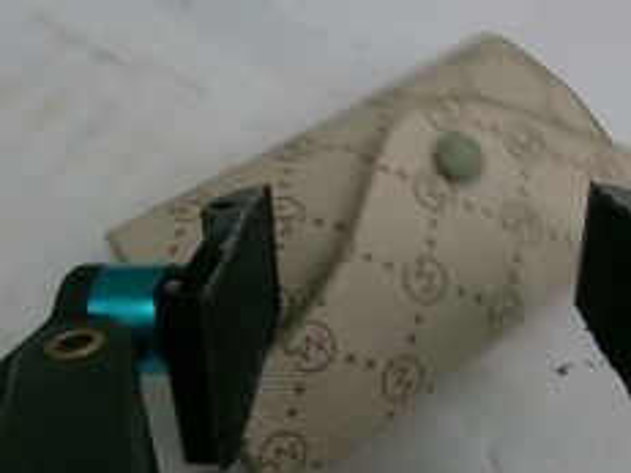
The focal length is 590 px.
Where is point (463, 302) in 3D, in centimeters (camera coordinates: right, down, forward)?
(2.6, 1.2, 10.3)

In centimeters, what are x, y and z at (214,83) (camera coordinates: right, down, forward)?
(-2.5, -3.9, 15.5)

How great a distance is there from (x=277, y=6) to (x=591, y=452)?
14.0cm

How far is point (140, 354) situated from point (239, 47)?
104 mm

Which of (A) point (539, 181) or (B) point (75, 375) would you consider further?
(A) point (539, 181)

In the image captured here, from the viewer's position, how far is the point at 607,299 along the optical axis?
8.9 centimetres

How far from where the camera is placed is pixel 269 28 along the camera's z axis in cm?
16.7

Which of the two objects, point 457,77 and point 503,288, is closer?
point 503,288

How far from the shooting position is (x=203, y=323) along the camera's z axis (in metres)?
0.071

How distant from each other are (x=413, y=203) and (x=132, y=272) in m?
0.048

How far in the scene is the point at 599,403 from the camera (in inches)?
4.89

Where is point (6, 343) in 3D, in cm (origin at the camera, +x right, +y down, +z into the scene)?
(-5.9, 2.1, 12.0)

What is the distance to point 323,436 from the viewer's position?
3.83 inches

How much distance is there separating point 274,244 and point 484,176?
42 mm

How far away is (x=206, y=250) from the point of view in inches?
3.17

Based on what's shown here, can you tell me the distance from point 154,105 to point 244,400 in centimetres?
9.2

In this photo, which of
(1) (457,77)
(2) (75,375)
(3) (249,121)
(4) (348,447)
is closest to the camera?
(2) (75,375)

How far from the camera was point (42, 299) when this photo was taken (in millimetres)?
125

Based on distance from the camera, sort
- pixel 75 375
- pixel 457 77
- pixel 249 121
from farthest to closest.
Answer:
pixel 249 121, pixel 457 77, pixel 75 375

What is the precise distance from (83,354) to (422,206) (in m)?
0.061

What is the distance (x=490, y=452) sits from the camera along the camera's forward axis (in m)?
0.117

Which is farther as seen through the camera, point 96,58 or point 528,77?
point 96,58

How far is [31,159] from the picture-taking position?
0.461 feet
